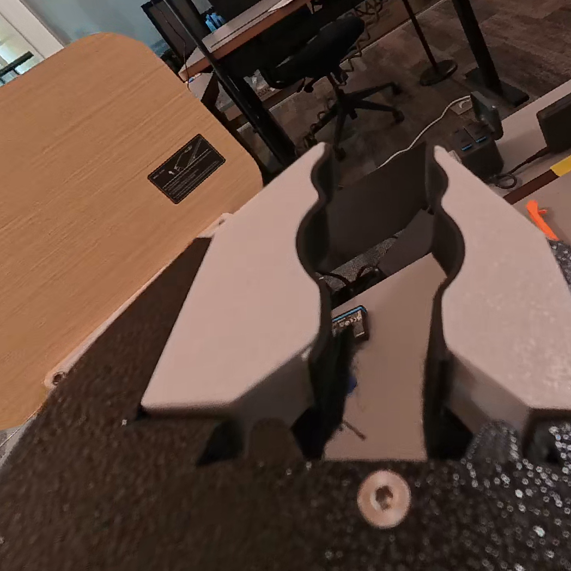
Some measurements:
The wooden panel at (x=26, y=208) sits 45.0cm from the camera.
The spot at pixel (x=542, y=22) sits 202.0cm from the camera.
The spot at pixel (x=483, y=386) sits 6.7cm from the camera.
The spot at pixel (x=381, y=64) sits 304.9cm from the camera.
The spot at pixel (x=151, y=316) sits 8.6cm from the camera.
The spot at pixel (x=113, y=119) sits 45.5cm from the camera.
